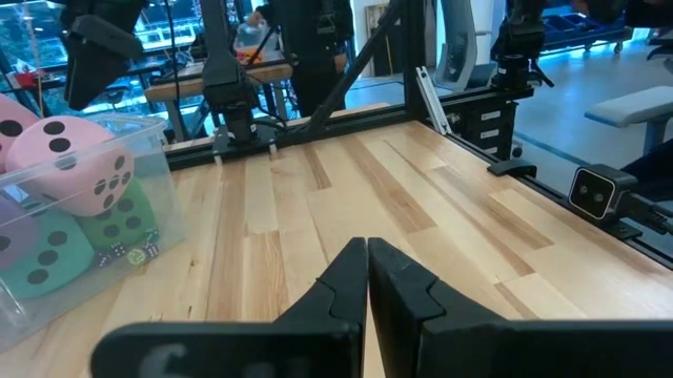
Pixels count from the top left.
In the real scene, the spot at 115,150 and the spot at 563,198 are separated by 48.8 centimeters, point to point.
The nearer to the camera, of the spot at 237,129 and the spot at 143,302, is the spot at 143,302.
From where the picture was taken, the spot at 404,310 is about 6.8 centimeters away.
